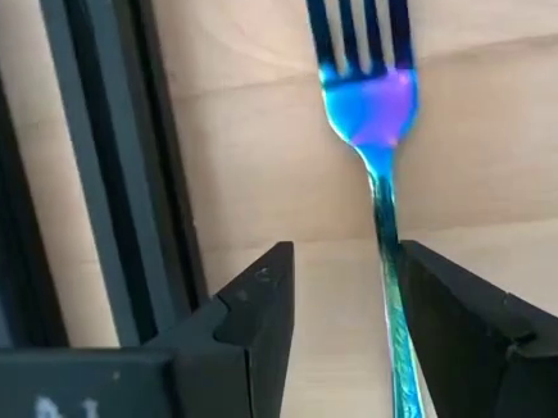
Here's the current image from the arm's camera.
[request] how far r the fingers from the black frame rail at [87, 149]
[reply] 0.09 m
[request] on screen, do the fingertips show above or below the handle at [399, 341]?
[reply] above
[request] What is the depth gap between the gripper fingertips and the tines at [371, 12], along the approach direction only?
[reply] 0.03 m
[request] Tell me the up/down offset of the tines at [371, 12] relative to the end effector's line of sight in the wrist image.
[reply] up: 0.06 m
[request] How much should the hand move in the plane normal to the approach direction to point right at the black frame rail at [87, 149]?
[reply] left: 0.08 m and up: 0.02 m
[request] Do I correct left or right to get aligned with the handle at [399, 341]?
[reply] right
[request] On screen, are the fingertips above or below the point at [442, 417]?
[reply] above
